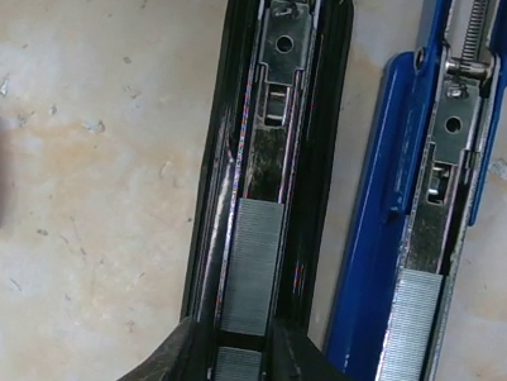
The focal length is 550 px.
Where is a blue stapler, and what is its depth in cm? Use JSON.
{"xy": [449, 77], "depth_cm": 14.1}
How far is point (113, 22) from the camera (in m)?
0.167
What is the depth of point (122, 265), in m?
0.177
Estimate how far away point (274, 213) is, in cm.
14.2
